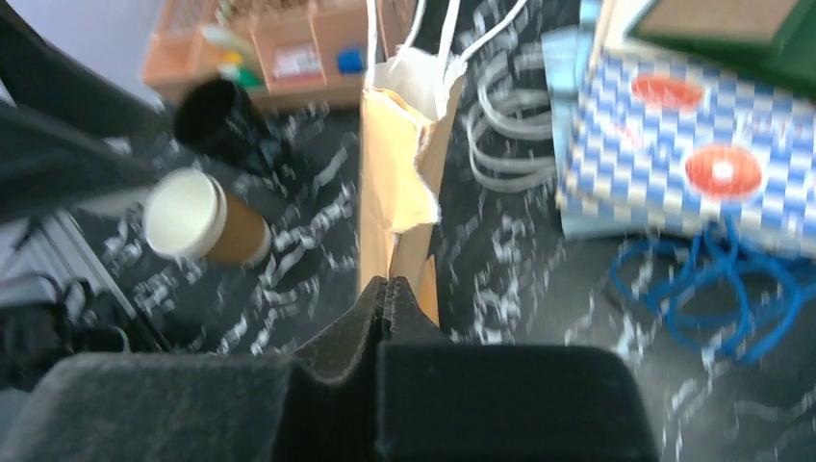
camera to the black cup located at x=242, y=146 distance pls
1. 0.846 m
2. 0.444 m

2

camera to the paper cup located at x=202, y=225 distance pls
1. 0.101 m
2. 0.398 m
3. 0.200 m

2

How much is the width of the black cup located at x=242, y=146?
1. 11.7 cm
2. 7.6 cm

2

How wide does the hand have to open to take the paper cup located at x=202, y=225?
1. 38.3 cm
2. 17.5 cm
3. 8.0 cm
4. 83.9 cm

3

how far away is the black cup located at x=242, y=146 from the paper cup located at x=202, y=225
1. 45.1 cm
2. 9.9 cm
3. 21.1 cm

2

